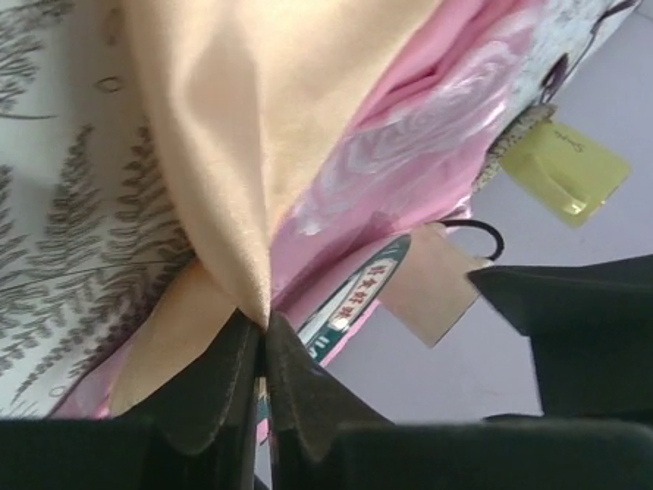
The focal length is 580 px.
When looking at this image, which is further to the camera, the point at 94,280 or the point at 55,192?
the point at 94,280

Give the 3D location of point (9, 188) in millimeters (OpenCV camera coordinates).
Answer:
(-59, -11, 101)

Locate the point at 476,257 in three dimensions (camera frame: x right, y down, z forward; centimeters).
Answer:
(13.5, 1.2, 54.0)

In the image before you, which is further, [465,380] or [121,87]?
[465,380]

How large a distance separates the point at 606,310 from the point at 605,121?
679 millimetres

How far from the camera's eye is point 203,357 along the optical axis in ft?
0.341

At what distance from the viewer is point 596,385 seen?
0.848ft

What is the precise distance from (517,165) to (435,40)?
1.555 ft

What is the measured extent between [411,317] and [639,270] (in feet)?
0.992

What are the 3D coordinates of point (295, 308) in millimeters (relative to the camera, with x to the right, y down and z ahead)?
(-17, 34, 308)

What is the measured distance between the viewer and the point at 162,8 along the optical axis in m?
0.096

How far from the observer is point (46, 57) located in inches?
3.50

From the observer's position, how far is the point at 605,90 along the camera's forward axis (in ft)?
2.750

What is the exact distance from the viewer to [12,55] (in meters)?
0.084

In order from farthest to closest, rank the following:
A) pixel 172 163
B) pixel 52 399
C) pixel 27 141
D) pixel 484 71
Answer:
pixel 484 71
pixel 52 399
pixel 172 163
pixel 27 141

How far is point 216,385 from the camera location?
0.298 ft

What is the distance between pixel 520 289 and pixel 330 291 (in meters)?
0.105

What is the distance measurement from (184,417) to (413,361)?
79.8 centimetres

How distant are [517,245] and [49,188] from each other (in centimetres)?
79.5

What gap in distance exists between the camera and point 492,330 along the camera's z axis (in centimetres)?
83.3

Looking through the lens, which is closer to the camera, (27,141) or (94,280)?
(27,141)

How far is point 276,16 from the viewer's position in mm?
134

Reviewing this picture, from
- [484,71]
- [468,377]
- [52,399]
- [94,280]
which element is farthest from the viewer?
[468,377]
